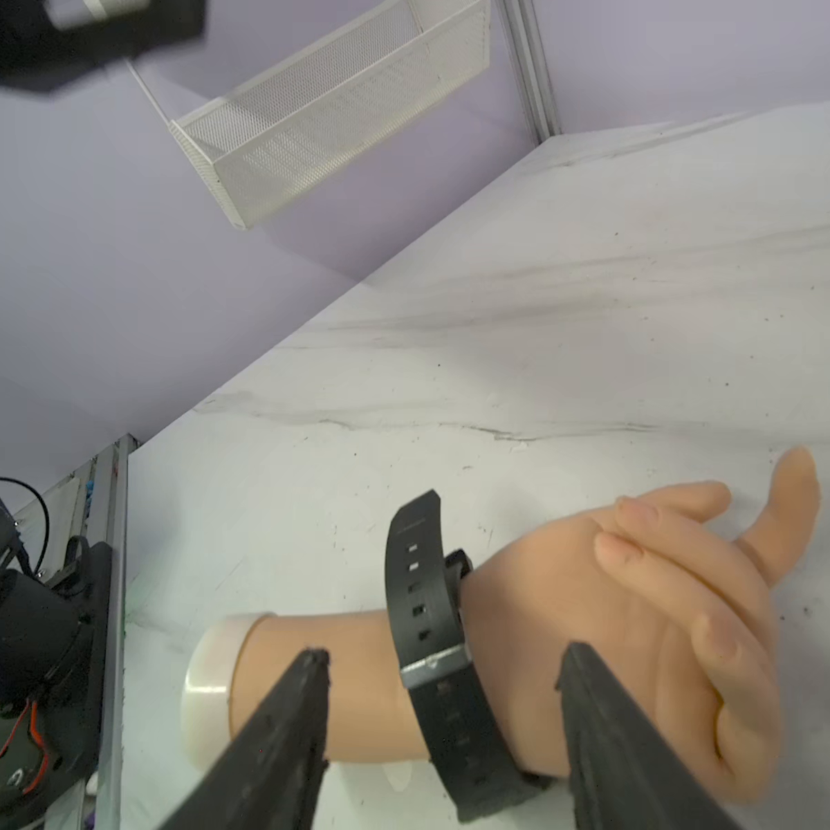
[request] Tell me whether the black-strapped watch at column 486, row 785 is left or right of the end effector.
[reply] Right.
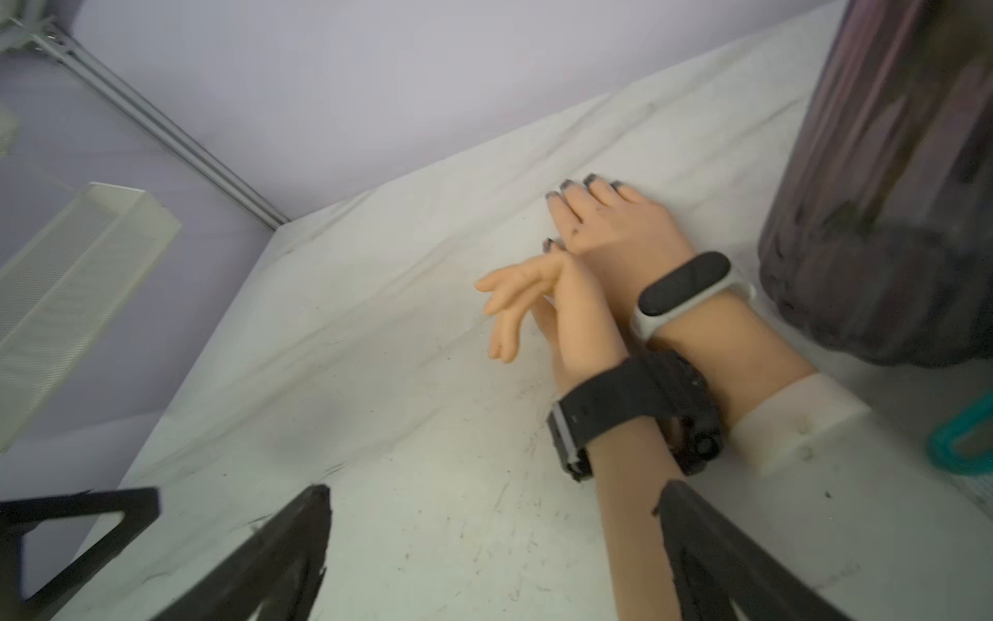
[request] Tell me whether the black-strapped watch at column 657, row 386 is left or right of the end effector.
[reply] Right.
